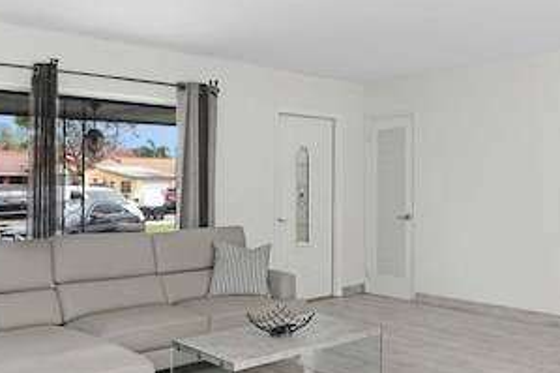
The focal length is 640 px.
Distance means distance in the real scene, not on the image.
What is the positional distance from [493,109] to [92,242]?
392cm

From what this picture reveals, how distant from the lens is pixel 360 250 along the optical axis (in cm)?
733

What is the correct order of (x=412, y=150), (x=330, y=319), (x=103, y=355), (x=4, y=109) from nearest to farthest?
(x=103, y=355)
(x=330, y=319)
(x=4, y=109)
(x=412, y=150)

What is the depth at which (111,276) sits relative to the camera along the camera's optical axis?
4426 mm

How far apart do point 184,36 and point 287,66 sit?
1437mm

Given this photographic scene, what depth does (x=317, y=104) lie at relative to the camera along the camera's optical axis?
692 centimetres

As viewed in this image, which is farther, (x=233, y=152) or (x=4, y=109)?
(x=233, y=152)

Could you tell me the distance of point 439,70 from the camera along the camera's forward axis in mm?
6556

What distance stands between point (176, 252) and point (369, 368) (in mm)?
1689

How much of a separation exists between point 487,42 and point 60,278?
378cm

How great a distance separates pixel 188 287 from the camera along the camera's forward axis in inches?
184

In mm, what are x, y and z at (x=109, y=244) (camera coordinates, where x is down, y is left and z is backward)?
(421, 1200, -4518)

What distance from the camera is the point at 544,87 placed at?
575cm

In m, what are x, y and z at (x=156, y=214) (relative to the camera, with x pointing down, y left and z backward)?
(0.26, 1.09, -5.70)

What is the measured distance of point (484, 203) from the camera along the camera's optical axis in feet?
20.4

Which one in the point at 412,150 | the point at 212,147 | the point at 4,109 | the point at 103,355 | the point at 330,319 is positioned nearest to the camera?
the point at 103,355

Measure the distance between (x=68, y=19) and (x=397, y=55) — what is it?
277 centimetres

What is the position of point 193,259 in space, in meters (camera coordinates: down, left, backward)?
(0.57, 0.66, -4.86)

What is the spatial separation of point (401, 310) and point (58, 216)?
3392 mm

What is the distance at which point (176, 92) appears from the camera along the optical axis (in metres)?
5.74

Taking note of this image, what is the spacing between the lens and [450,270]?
6.47 metres

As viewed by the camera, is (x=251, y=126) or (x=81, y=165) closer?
(x=81, y=165)

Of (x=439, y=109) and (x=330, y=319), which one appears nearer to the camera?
(x=330, y=319)
